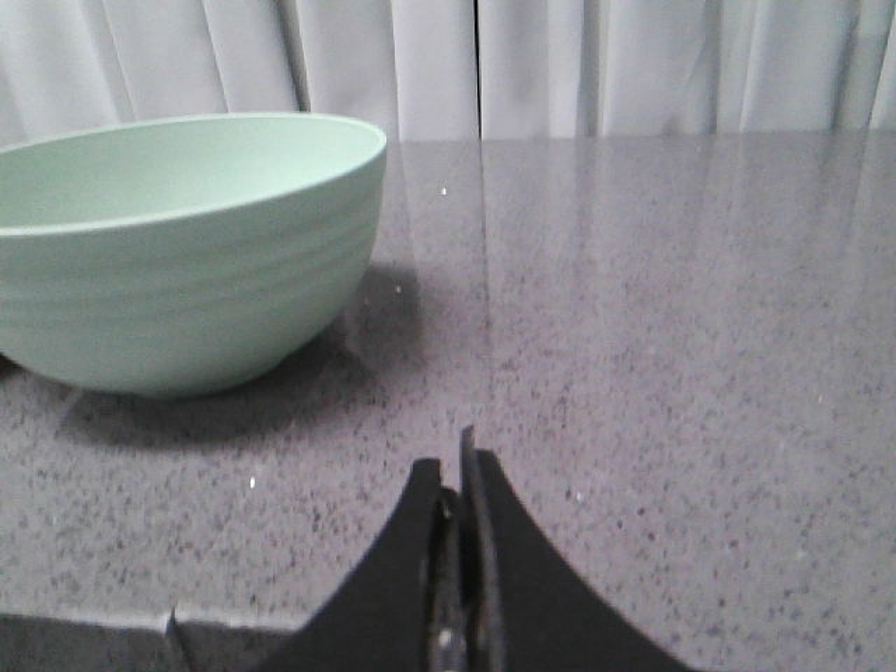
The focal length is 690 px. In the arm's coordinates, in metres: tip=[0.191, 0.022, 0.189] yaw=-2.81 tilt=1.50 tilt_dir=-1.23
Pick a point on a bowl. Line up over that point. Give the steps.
Bowl: pixel (178, 251)
Spot straight below the gripper: below the image
Gap right in the image ≈ -0.089 m
Gap up in the image ≈ 0.120 m
Image right, in the arm's axes = (cos(yaw), sin(yaw)) = (cos(-2.81), sin(-2.81)) = (-0.946, -0.326)
Image up, in the arm's axes = (-sin(yaw), cos(yaw)) = (0.326, -0.946)
Move = gap right × image right + gap up × image up = -0.089 × (-0.946, -0.326) + 0.120 × (0.326, -0.946) = (0.123, -0.085) m
Goal = tip + move = (0.191, 0.022) + (0.123, -0.085) = (0.314, -0.063) m
Distance to move = √(0.123² + (-0.085)²) = 0.150 m
Lined up before moving (within 0.02 m)? 0.150 ≥ 0.02, so no
